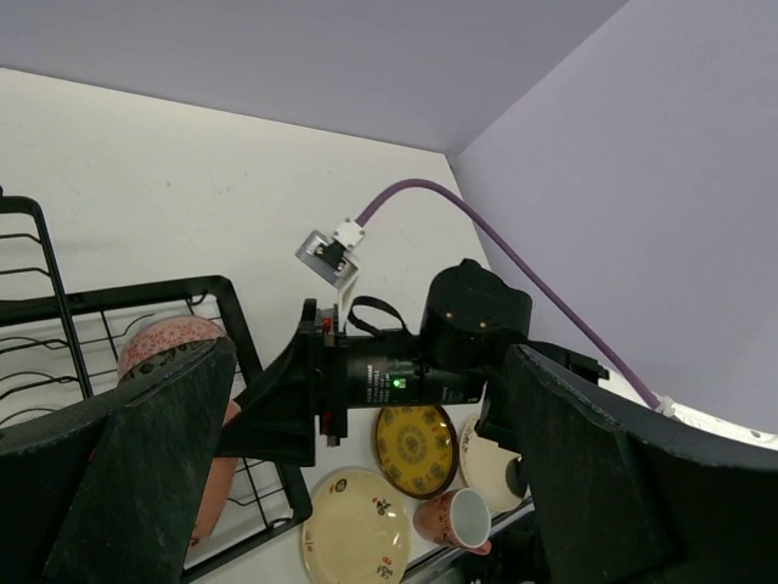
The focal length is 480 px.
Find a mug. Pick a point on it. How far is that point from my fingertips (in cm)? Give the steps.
Where the fingertips would meet: pixel (368, 352), depth ≈ 14.9 cm
Mug: pixel (455, 520), depth ≈ 60.2 cm
Forward = object depth - fingertip depth = 60.2 - 14.9 = 45.3 cm
Right of the fingertips ≈ 9.2 cm
Down from the fingertips ≈ 26.8 cm
Total distance = √(forward² + right² + down²) = √(45.3² + 9.2² + 26.8²) = 53.4 cm
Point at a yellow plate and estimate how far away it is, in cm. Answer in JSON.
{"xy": [417, 450], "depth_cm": 68.9}
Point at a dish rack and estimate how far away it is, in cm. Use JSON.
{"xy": [63, 340], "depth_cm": 48.1}
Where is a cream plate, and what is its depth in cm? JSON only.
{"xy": [358, 528], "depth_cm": 58.8}
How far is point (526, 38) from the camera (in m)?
0.797
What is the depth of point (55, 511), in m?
0.070
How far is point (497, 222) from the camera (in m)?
1.025
